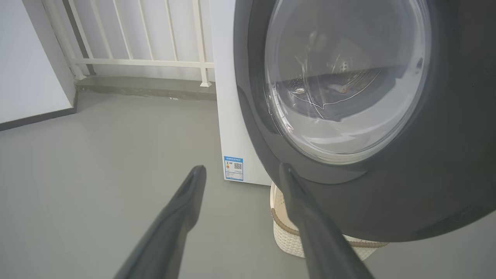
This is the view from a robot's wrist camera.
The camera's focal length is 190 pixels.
camera proximity the blue label at (233, 168) vs the white railing at (147, 62): The blue label.
required jaw opening for the blue label at (233, 168): 3 inches.
estimated 3D distance, the white railing at (147, 62) to the blue label at (233, 168): 43 inches.
